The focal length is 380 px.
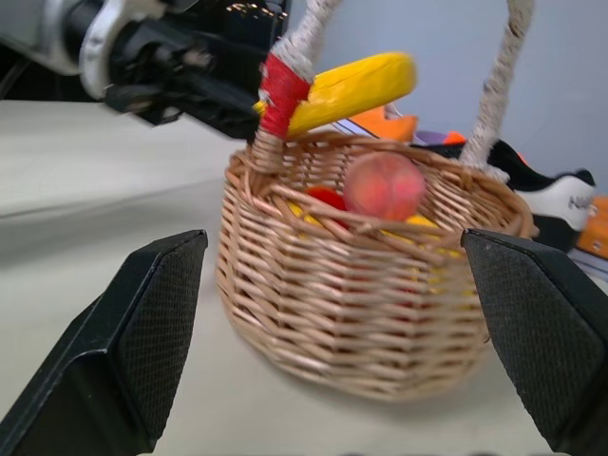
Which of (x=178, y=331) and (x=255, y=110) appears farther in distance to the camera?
(x=255, y=110)

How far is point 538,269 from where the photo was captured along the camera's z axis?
0.234ft

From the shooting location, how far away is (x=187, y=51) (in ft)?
0.69

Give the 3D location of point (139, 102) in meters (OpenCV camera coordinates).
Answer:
(-0.088, -0.068, 0.204)

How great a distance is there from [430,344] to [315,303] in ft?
0.18

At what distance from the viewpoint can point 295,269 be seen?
0.575 feet

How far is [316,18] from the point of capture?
0.15m

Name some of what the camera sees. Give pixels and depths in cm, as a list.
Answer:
- pink-red peach [383,187]: 27.1 cm

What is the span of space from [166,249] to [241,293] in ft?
0.45

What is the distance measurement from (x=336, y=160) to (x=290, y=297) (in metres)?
0.16

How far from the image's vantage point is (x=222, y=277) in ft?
0.77

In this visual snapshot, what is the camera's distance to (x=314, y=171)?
1.004ft

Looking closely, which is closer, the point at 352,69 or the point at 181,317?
the point at 181,317

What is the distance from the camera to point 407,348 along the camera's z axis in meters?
0.17

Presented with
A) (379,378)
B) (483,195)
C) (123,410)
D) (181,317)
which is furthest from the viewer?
(483,195)

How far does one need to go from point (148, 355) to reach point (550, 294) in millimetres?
72

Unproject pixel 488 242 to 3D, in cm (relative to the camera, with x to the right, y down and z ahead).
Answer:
(4.6, 0.4, 9.1)

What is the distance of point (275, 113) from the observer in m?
0.17
